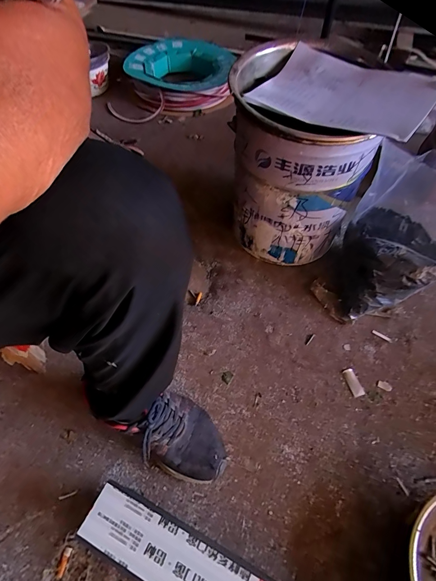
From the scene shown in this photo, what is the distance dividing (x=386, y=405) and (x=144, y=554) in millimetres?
474

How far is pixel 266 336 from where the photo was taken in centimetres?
68.7

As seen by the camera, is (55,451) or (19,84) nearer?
(19,84)

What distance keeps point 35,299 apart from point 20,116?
12.3cm

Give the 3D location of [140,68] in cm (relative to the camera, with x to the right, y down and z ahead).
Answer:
(-28.2, -81.0, 117.2)

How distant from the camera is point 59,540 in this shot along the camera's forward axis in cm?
48.9

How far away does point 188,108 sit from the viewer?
113.7 cm

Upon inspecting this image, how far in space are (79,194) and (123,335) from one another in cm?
13.2

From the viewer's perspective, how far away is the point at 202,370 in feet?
2.13

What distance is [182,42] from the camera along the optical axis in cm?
123.6

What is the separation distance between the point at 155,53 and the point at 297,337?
1.21 m

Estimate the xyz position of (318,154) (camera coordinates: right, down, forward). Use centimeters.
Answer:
(16.7, -22.7, 53.5)

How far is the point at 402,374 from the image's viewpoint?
25.21 inches

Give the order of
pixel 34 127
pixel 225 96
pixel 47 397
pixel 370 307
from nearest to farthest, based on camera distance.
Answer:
pixel 34 127 → pixel 47 397 → pixel 370 307 → pixel 225 96

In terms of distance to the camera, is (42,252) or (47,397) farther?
(47,397)

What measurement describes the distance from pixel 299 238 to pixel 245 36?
3.955 feet

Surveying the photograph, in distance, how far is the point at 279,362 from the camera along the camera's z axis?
65.7cm

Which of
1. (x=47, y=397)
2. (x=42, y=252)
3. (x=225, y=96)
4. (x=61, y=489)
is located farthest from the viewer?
(x=225, y=96)

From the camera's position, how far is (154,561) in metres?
0.41

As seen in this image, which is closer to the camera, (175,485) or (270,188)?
(175,485)

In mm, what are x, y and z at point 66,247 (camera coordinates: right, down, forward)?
(-93, -26, 197)

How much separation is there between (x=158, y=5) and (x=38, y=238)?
7.156 feet

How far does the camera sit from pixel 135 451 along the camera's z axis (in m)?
0.56
